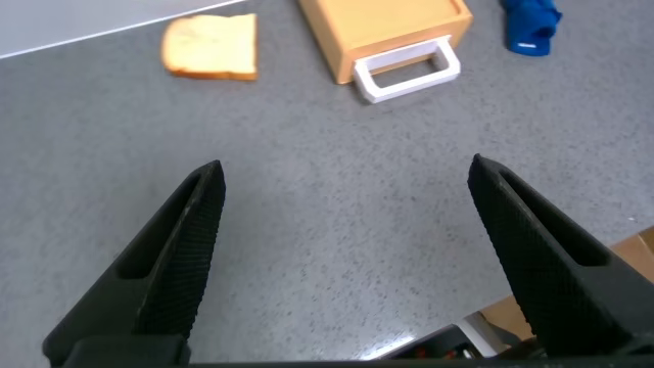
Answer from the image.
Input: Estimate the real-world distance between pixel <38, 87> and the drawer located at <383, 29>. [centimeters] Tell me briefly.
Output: The drawer located at <383, 29> lies at a distance from pixel <38, 87> of about 48.5 cm.
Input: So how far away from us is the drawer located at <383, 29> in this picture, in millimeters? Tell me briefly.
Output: Seen from the camera, the drawer located at <383, 29> lies at a depth of 437 mm.
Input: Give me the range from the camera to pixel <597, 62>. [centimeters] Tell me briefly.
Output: Pixel <597, 62> has a depth from the camera of 54.0 cm.
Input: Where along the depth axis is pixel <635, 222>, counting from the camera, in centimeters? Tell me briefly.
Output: The estimated depth of pixel <635, 222> from the camera is 45.2 cm.
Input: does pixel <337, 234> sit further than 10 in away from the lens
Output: yes
